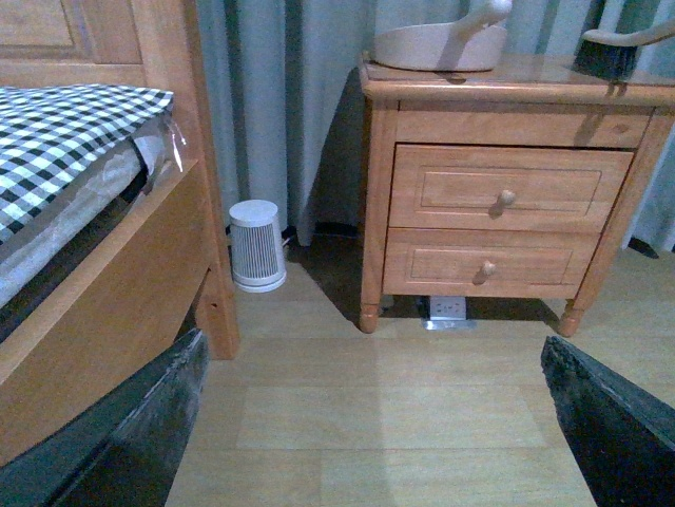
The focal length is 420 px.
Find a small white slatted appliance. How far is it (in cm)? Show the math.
Location: (258, 266)
Endpoints: (251, 200), (261, 292)
Span in pixels = √((261 − 251)² + (292 − 200)²) = 93 px
Real span ≈ 23.1 cm
Distance from the camera = focal length × real span / span in pixels = 420 × 23.1 / 93 = 104.3 cm
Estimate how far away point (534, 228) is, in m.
0.754
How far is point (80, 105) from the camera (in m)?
0.433
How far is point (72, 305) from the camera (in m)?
0.309
